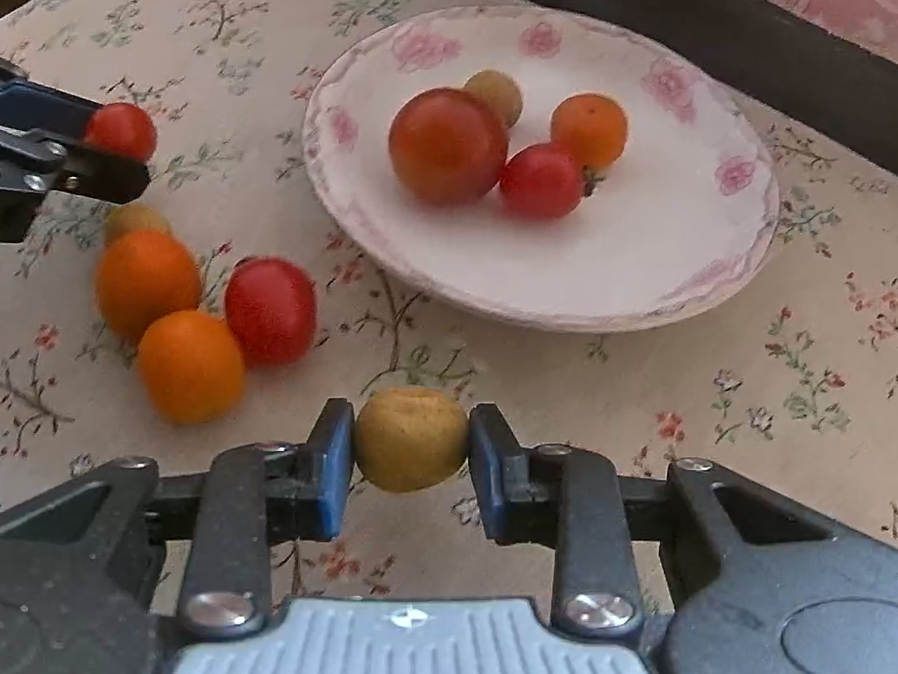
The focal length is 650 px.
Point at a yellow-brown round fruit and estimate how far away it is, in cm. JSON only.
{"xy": [409, 434], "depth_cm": 13.3}
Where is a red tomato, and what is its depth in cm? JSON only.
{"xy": [270, 297], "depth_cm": 19.4}
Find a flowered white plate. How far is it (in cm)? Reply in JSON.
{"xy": [679, 223], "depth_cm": 23.7}
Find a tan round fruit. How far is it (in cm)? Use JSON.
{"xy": [125, 219], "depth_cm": 21.6}
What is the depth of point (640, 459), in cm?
18.6
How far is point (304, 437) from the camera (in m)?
0.191
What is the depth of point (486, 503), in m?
0.106
